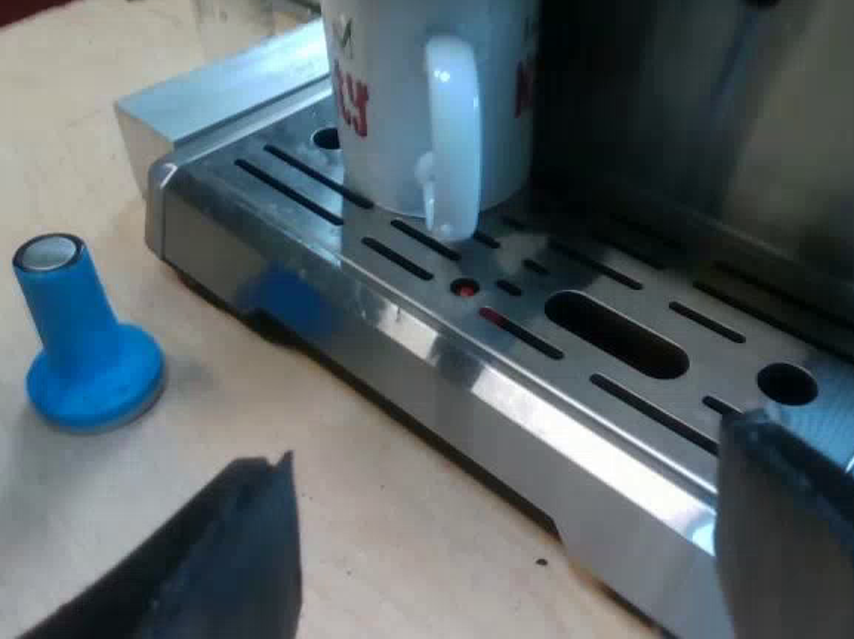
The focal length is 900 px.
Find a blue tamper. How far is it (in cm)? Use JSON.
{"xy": [86, 351], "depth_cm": 33.9}
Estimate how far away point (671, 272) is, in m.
0.338
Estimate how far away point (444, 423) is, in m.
0.315
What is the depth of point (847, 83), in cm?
29.4
